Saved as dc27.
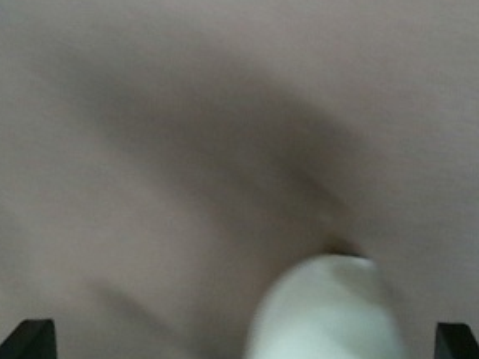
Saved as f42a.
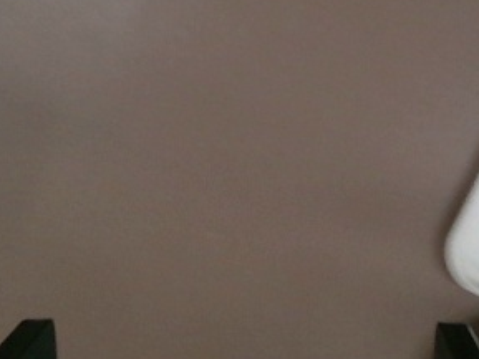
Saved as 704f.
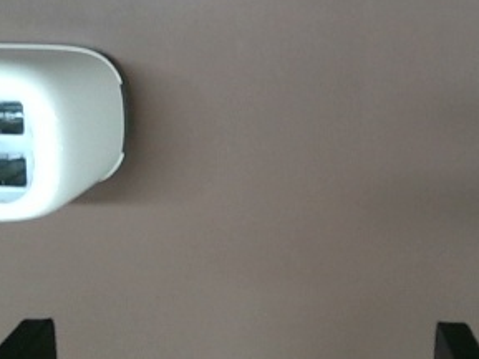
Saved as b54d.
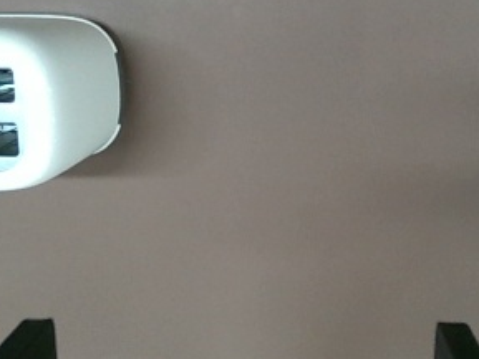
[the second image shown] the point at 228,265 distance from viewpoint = 50.7 cm
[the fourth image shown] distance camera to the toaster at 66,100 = 50.9 cm
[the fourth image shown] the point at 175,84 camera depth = 62.8 cm
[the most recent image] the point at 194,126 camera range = 63.6 cm
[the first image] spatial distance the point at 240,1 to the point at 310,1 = 1.7 cm
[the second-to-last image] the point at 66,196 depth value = 54.7 cm
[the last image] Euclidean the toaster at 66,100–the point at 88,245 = 22.1 cm
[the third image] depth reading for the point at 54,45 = 64.3 cm
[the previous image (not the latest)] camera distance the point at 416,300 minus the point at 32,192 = 14.2 cm
